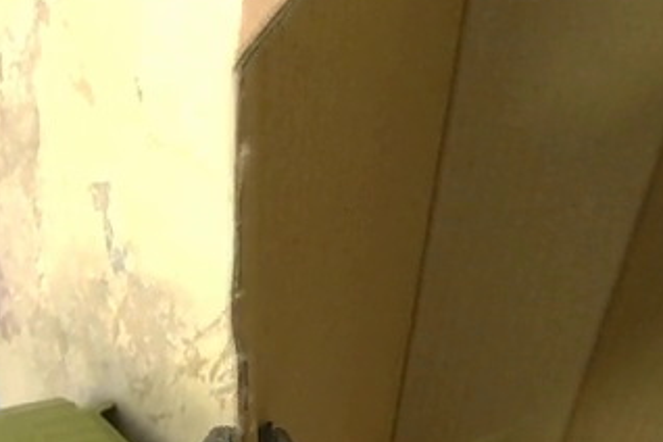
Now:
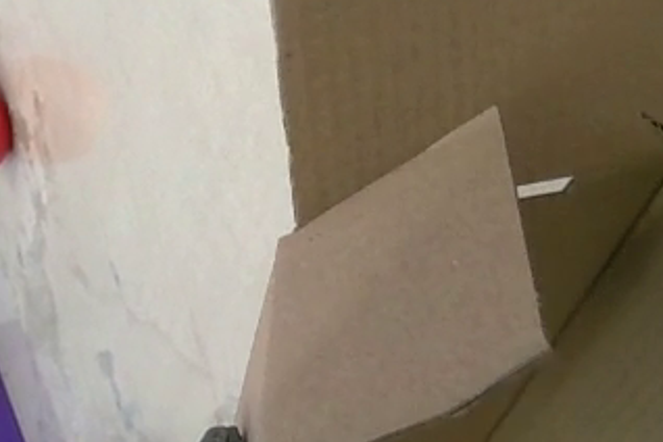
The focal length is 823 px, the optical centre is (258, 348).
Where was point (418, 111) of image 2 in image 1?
out of view
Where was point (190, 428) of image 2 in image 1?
[208, 272]
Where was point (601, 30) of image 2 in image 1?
out of view
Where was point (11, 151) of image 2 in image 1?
out of view
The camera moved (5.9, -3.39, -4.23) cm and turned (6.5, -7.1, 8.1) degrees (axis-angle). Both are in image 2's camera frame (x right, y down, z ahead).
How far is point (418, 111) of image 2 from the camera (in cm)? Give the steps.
In image 1: out of view, so can't triangulate
Estimated depth ≈ 13.7 cm
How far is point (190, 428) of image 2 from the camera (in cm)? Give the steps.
In image 1: (208, 272)
Lens distortion: small
Without the rotation = (208, 272) rotated by (-6.5, 7.1, -8.1) degrees = (306, 366)
Parallax in x = 306 − 190 = 116 px
Pixels from centre = 306 − 258 = 48 px
Depth = (focal length × move right − pixels from centre × move ahead) ÷ parallax = (823 × 5.9 − 48 × (-4.23)) ÷ 116 = (4855.7 − (-203.04)) ÷ 116 = 5058.74 ÷ 116 = 43.6 cm
